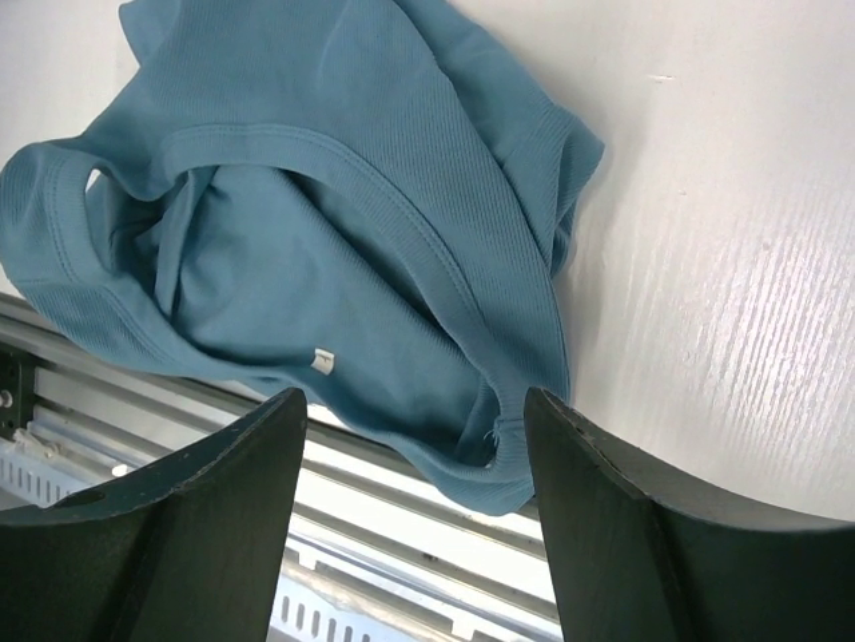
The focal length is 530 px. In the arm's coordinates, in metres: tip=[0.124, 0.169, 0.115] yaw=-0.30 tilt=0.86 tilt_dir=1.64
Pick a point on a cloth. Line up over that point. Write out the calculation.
Cloth: at (327, 203)
Spot straight below the gripper: (482, 361)
Offset right in the image ≈ -0.074 m
Offset up in the image ≈ 0.066 m
Image right, in the arm's axes = (cos(yaw), sin(yaw)) = (cos(-0.30), sin(-0.30)) = (0.955, -0.296)
Image up, in the arm's axes = (-sin(yaw), cos(yaw)) = (0.296, 0.955)
Move = offset right · image right + offset up · image up = -0.074 · (0.955, -0.296) + 0.066 · (0.296, 0.955) = (-0.051, 0.085) m
New position = tip + move = (0.124, 0.169) + (-0.051, 0.085) = (0.073, 0.254) m
Distance to move = √((-0.051)² + 0.085²) = 0.099 m
Lined up before the move (within 0.02 m)? 0.099 ≥ 0.02, so no
